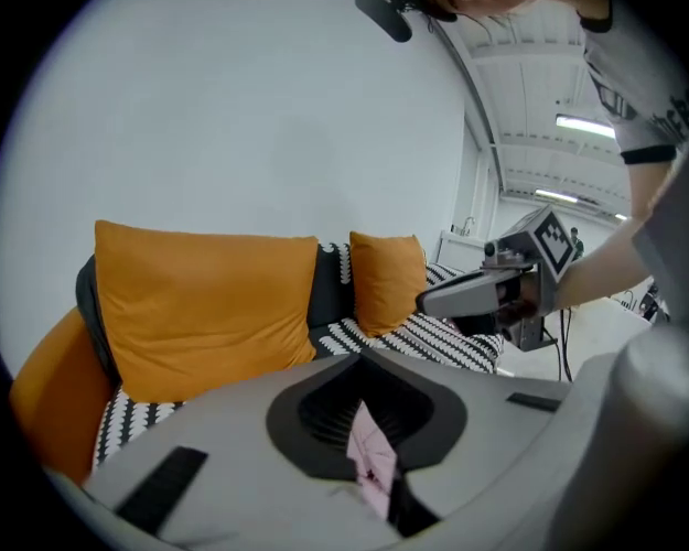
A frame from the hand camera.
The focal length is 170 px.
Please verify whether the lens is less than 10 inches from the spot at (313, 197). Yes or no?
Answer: No.
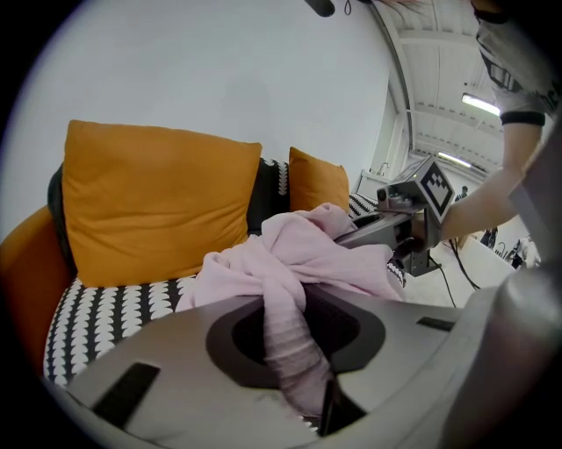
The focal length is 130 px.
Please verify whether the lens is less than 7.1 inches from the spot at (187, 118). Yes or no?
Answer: No.
